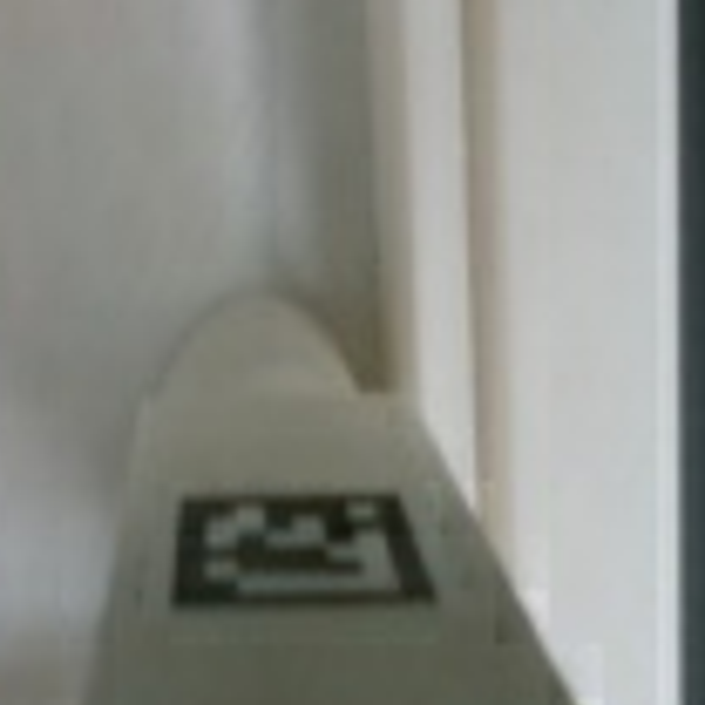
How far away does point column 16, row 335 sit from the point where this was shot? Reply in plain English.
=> Its depth is about 14.9 centimetres.
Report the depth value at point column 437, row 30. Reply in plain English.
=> It's about 12.7 centimetres away.
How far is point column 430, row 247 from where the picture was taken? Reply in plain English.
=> Roughly 13.0 centimetres from the viewpoint.
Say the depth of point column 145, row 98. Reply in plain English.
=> 14.9 centimetres from the camera.
